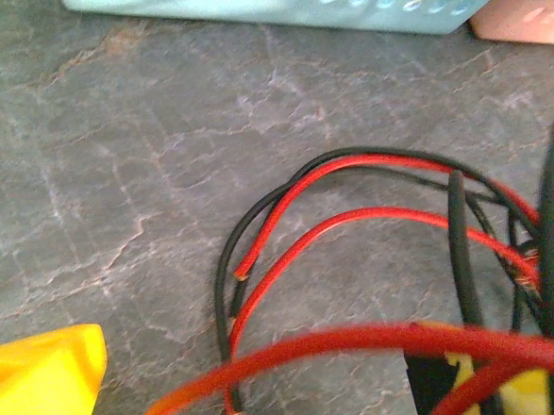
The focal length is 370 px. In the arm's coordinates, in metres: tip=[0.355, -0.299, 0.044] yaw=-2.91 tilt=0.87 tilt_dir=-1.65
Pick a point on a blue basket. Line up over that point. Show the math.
Blue basket: at (406, 5)
Spot straight below the gripper: (225, 342)
Offset right in the picture ≈ 0.076 m
Offset up in the picture ≈ 0.142 m
Picture right, in the arm's axes = (cos(yaw), sin(yaw)) = (cos(-2.91), sin(-2.91)) = (-0.973, -0.230)
Picture up, in the arm's axes = (-sin(yaw), cos(yaw)) = (0.230, -0.973)
Move = offset right × picture right + offset up × picture up = 0.076 × (-0.973, -0.230) + 0.142 × (0.230, -0.973) = (-0.041, -0.156) m
Goal = tip + move = (0.355, -0.299) + (-0.041, -0.156) = (0.314, -0.455) m
Length of the move = √((-0.041)² + (-0.156)²) = 0.161 m
Lined up before the move (within 0.02 m)? 0.161 ≥ 0.02, so no
